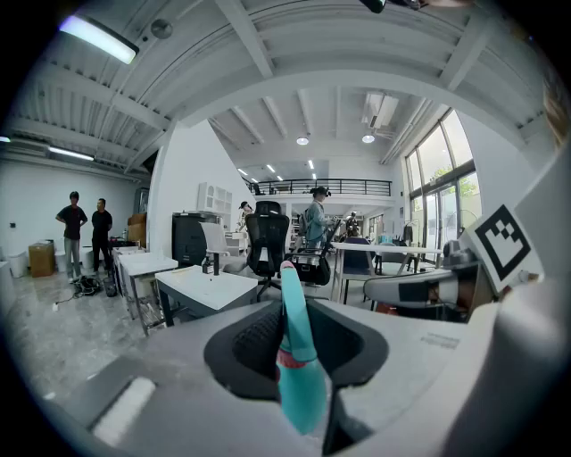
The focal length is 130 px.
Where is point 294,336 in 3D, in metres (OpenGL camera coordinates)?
(0.005, -0.079, -0.084)

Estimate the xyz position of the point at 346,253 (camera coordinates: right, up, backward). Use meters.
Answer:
(0.660, -0.271, -1.430)

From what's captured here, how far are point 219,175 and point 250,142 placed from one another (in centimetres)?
427.3

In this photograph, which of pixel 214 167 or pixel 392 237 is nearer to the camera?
pixel 214 167

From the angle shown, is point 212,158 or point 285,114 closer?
point 212,158

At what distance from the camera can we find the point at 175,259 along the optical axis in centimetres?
153.5

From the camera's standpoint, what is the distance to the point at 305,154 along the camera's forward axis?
233.63 inches

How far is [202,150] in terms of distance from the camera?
2574 mm

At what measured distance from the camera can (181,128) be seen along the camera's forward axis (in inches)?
56.01

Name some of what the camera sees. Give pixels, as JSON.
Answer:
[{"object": "spray bottle", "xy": [299, 376]}]

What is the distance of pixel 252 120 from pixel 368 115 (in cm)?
457.8

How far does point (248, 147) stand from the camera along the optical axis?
6.342 meters

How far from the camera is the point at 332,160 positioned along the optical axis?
5.777 meters

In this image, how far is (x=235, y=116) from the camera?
4440 millimetres

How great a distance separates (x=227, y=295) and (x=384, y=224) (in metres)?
7.112

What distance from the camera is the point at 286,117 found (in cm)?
471.9

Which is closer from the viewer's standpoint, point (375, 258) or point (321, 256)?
point (321, 256)

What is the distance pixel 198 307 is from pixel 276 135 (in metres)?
7.191
